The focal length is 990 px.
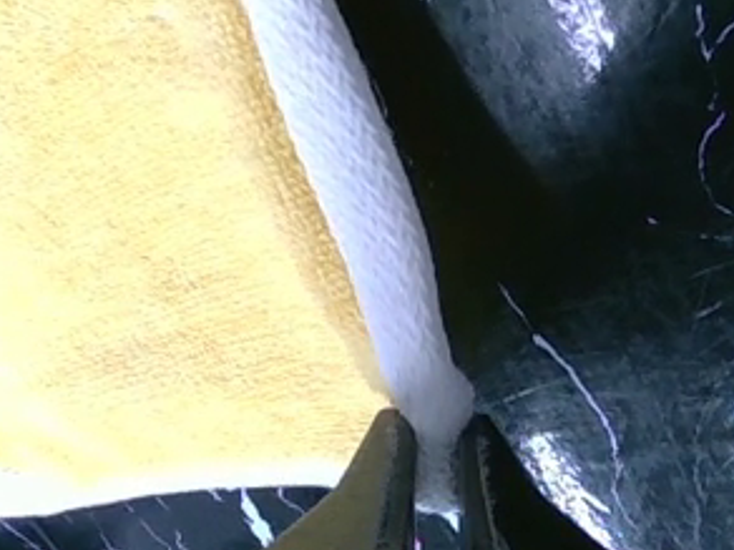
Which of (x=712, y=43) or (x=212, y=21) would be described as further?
(x=212, y=21)

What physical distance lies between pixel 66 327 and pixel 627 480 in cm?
11.5

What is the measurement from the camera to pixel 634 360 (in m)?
0.144

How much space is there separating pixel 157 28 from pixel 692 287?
0.276 ft

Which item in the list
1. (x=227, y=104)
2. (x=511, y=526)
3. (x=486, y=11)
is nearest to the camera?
(x=511, y=526)

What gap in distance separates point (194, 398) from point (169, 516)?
5.5 centimetres

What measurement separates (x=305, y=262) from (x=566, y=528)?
0.074 m

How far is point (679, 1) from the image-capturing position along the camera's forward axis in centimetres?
11.0

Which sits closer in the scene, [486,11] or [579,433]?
[486,11]

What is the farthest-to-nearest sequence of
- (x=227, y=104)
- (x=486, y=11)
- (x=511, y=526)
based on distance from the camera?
(x=227, y=104) > (x=486, y=11) > (x=511, y=526)

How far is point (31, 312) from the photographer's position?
0.675 ft

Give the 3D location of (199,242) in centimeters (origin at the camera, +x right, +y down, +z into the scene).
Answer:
(-2.8, -0.5, 16.9)

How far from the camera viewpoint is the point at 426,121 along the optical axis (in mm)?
136

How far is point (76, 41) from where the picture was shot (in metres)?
0.155

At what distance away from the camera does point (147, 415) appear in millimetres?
208

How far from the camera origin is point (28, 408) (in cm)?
23.0

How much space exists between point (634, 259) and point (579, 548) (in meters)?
0.053

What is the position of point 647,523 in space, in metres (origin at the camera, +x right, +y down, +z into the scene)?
(0.048, 0.042, 0.163)

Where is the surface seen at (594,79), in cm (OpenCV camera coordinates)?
(2.8, -2.4, 12.0)

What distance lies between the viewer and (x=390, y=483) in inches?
4.44

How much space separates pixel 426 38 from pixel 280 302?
57mm

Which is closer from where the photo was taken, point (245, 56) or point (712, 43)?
point (712, 43)

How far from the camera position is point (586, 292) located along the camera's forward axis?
140 millimetres
